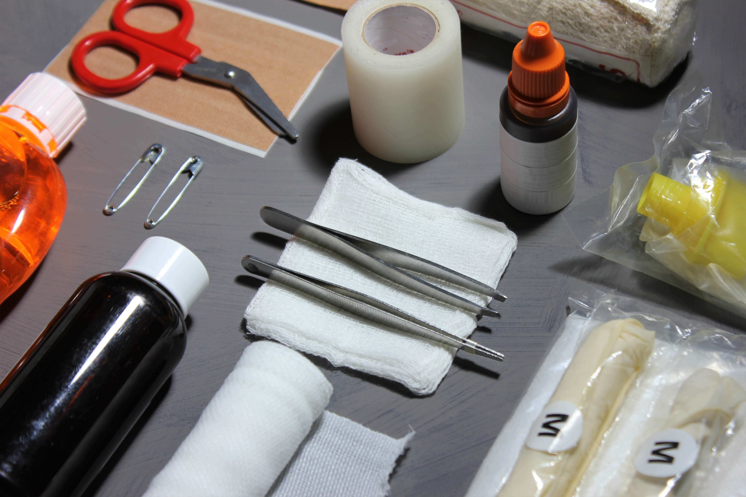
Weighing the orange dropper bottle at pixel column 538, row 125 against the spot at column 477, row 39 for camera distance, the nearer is the orange dropper bottle at pixel column 538, row 125.
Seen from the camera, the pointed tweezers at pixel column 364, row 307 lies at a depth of 406 millimeters.
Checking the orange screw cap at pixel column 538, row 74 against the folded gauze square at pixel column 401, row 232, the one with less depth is the orange screw cap.
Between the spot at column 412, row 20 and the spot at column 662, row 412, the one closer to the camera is the spot at column 662, row 412.
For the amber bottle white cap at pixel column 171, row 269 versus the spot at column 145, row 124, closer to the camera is the amber bottle white cap at pixel column 171, row 269.
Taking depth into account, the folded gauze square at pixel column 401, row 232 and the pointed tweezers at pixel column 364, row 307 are 45 millimeters apart.
